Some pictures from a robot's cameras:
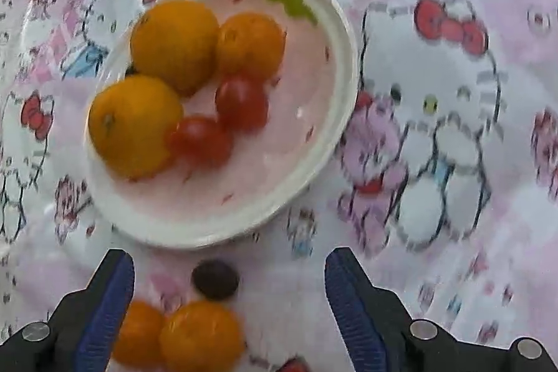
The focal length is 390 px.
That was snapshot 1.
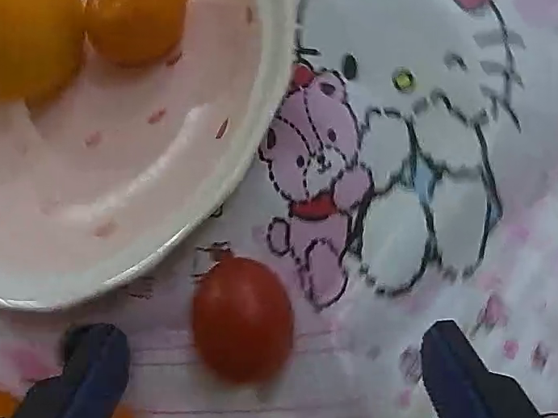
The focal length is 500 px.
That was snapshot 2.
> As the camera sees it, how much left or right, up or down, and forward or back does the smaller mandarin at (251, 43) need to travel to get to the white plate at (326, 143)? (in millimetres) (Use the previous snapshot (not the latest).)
right by 33 / down by 59 / back by 36
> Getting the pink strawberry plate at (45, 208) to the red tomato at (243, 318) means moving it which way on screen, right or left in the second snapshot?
right
